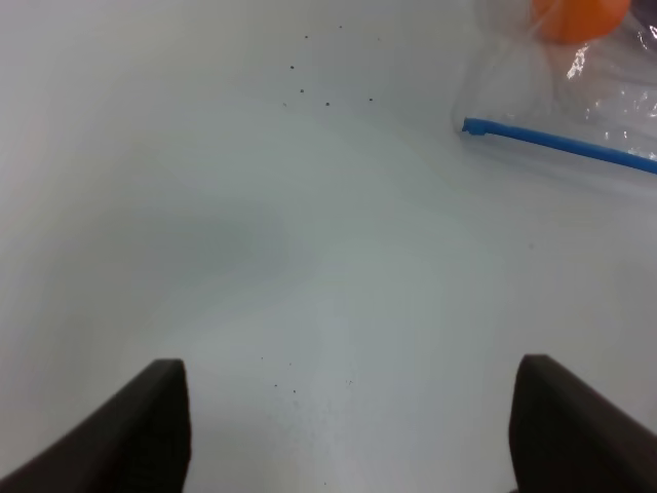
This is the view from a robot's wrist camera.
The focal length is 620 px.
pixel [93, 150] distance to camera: 17.5 inches
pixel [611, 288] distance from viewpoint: 16.4 inches
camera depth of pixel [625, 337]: 16.0 inches
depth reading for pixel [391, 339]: 16.0 inches
